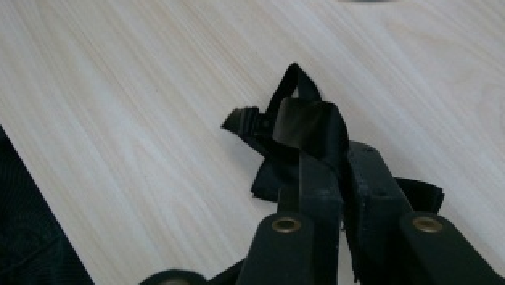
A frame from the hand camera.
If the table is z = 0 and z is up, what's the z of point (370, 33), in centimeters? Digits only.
0.0
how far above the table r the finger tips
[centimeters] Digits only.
9.4
